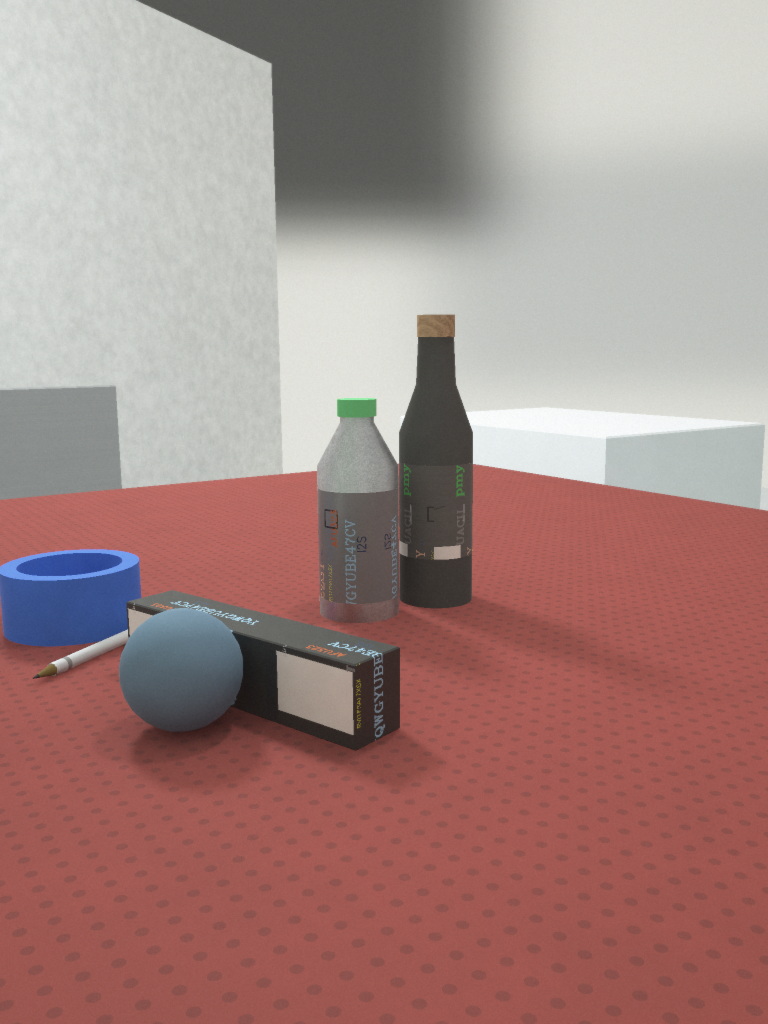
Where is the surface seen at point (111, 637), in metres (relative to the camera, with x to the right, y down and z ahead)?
(-0.190, 0.088, 0.644)

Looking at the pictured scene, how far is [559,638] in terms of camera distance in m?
0.661

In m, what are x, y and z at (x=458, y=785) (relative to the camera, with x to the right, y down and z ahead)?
(0.036, 0.131, 0.442)

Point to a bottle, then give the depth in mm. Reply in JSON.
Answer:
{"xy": [435, 477], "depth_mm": 721}

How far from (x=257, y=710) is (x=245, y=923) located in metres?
0.192

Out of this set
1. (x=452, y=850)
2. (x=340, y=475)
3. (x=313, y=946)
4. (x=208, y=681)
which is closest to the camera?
(x=313, y=946)

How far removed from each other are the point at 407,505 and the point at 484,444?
1459mm

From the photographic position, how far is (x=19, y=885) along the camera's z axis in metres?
0.362

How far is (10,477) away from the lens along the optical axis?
2468 mm

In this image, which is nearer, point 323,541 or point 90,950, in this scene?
point 90,950

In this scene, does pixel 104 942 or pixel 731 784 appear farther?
pixel 731 784

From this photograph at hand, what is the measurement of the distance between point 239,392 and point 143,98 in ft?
5.424

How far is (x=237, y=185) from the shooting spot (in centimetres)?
533.0

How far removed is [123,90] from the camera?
176.36 inches

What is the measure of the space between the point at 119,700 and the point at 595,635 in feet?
1.092

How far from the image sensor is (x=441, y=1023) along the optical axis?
0.287 meters

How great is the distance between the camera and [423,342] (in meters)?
0.722

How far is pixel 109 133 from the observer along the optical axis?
441.9cm
